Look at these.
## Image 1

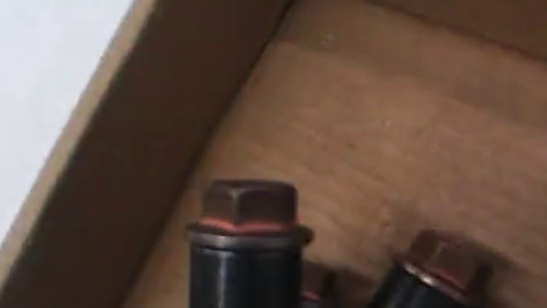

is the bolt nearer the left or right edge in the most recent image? Right.
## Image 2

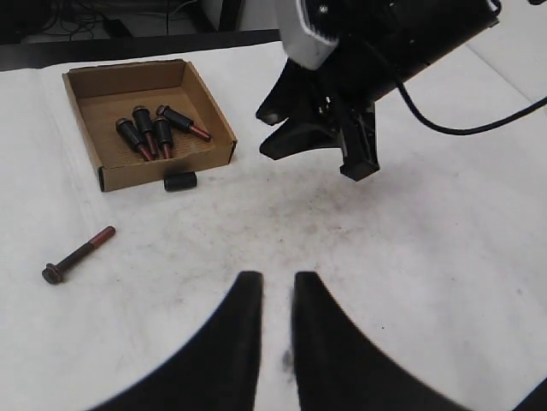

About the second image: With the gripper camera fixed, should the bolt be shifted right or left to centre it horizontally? Right.
